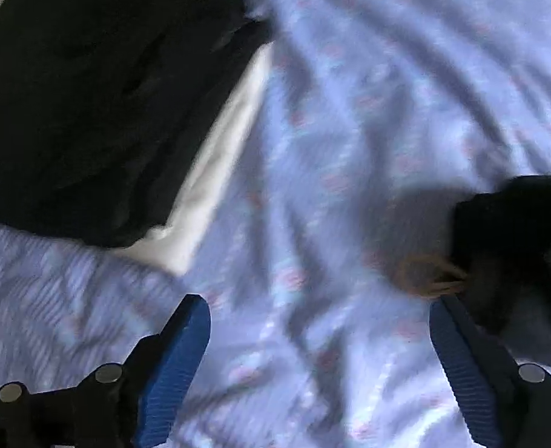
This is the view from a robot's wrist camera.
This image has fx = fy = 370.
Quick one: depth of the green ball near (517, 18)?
Can't see any green ball
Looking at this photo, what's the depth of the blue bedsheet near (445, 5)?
34.2 centimeters
